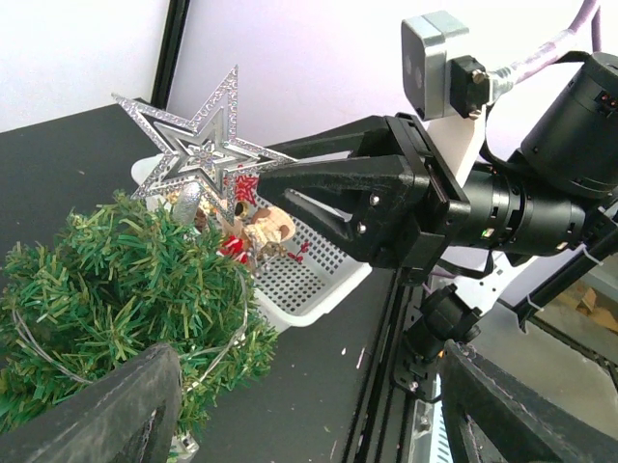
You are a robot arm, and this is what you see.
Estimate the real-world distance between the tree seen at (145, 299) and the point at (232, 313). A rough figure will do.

The real-world distance between the tree seen at (145, 299) and the point at (232, 313) is approximately 62 mm.

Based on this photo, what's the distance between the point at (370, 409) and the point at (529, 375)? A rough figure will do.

The point at (529, 375) lies at a distance from the point at (370, 409) of about 406 mm.

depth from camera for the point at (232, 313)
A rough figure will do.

Relative to the camera, the point at (232, 313) sits at a depth of 271 mm.

